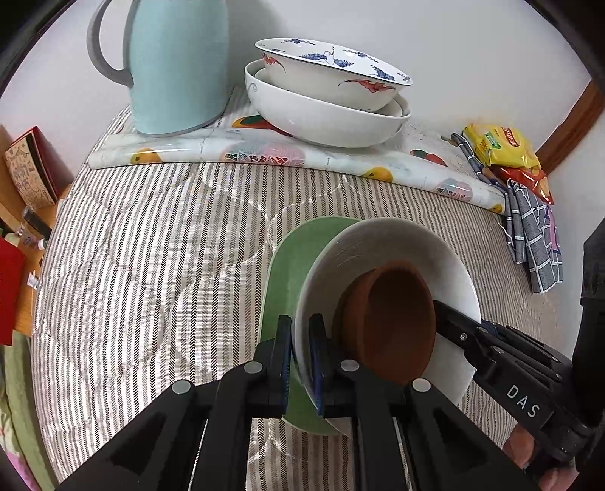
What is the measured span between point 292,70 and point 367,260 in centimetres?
17.8

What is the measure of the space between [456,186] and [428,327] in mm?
229

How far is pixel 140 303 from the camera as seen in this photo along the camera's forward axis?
0.487 ft

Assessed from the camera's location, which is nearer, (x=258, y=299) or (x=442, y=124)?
(x=258, y=299)

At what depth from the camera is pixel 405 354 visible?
0.12 meters

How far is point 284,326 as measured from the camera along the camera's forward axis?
10.2cm

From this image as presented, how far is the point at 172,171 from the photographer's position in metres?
0.20

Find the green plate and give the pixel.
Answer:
[290, 272]

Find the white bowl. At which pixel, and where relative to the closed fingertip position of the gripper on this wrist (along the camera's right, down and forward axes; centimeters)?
(382, 249), offset (5.1, -4.3, 0.5)

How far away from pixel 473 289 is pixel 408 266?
5.4cm

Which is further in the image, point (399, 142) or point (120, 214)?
point (399, 142)

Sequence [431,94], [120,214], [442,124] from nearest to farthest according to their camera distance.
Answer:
[120,214]
[431,94]
[442,124]

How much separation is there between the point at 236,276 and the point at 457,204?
306 millimetres

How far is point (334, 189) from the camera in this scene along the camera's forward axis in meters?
0.23

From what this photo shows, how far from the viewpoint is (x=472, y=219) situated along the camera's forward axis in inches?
10.49

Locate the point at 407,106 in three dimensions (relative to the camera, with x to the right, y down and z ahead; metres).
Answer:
(0.129, -0.186, 0.208)

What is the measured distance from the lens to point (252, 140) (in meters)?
0.20

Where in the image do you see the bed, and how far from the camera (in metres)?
[151,264], 0.162 metres

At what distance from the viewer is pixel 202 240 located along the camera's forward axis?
0.18 metres

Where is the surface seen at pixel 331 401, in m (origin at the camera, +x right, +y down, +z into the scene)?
(0.011, 0.045, 0.065)
